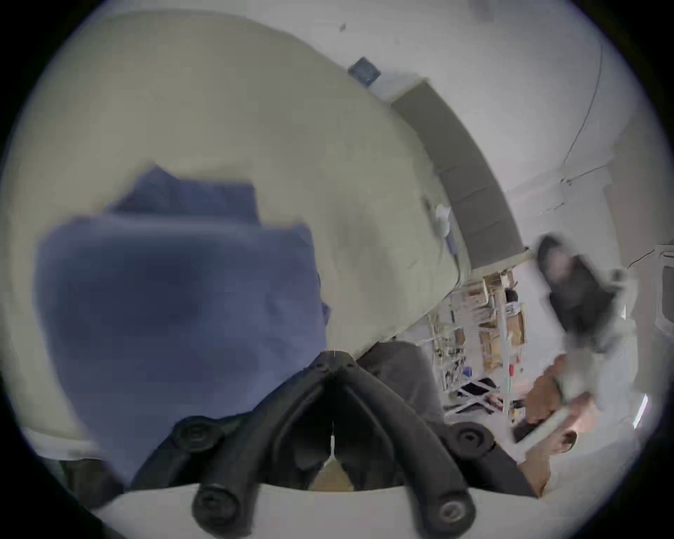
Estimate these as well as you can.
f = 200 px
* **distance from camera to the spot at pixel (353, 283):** 266 mm
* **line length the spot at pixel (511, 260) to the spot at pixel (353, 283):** 898 mm
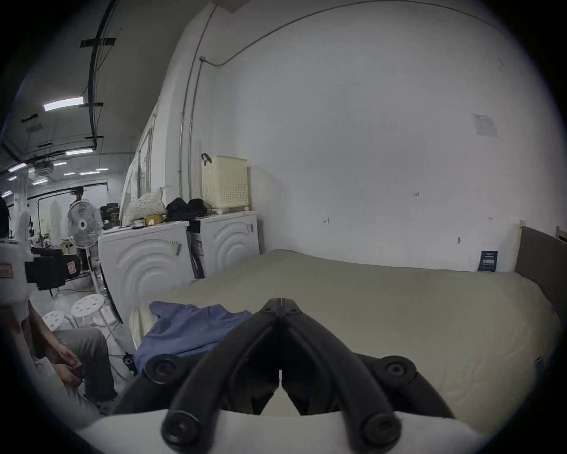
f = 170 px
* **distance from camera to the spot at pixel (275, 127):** 1331 mm
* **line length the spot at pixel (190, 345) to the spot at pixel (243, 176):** 1383 mm
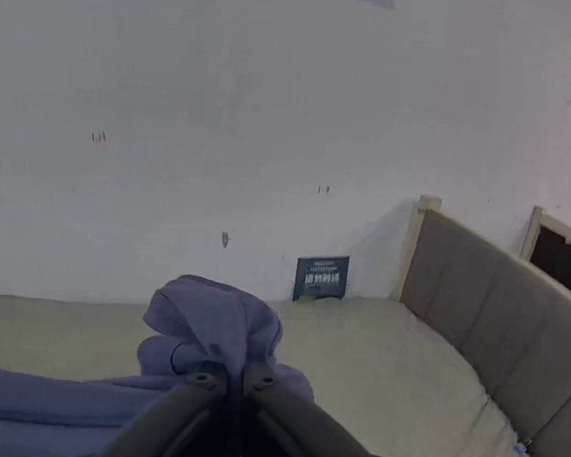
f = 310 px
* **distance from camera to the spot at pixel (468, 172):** 993 mm
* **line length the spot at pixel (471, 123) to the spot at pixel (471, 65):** 200 mm
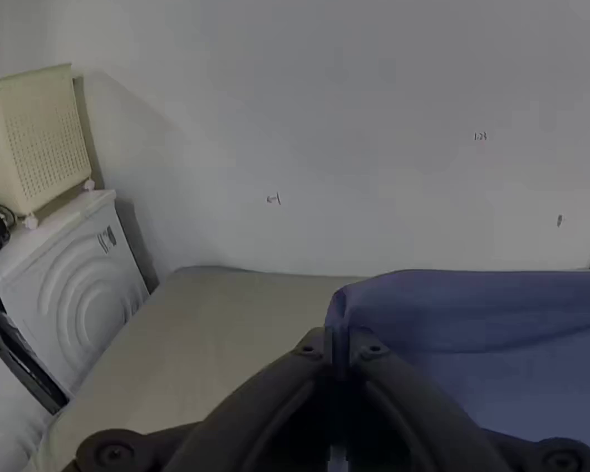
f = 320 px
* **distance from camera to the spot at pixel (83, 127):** 1056 mm
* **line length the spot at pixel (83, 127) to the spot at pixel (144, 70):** 397 mm
